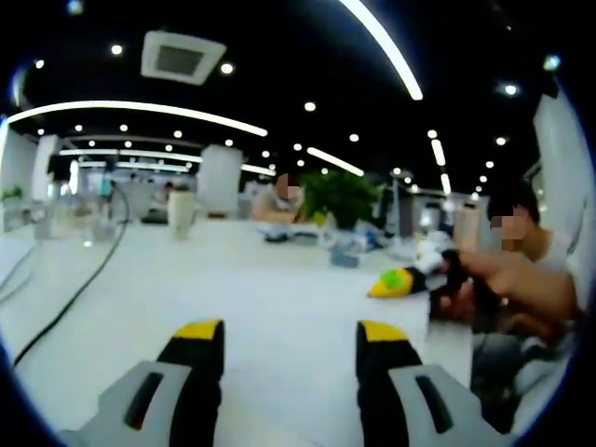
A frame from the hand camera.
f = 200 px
Of the green plant at (345, 196) and the pale cup at (180, 212), the camera is farther from the green plant.
The image puts the white table at (233, 270) at a depth of 0.326 m.
The spot at pixel (196, 179) sits 5.021 m from the camera.
As the crow flies, the pale cup at (180, 212) to the green plant at (345, 196) is 0.490 m.
Of the two, the spot at pixel (209, 149) and the spot at pixel (426, 324), the one nearest the camera is the spot at pixel (426, 324).
Comparing the spot at pixel (386, 271) and the spot at pixel (230, 373), the more distant object is the spot at pixel (386, 271).
The depth at the spot at pixel (371, 260) is 0.516 m.
The actual distance between the spot at pixel (196, 179) and the white table at (233, 270) is close to 5.651 m.
